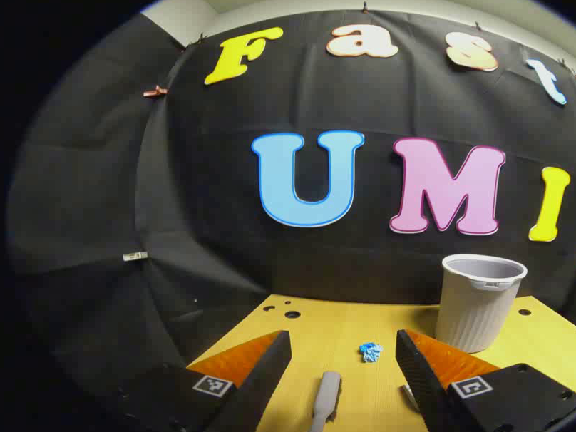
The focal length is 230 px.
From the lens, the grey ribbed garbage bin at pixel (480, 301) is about 0.299m away.
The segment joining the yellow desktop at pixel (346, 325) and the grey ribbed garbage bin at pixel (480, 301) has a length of 0.378m.
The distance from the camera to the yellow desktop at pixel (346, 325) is 0.564m.
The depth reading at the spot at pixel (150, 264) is 0.673m.
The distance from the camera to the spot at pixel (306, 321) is 0.602m.
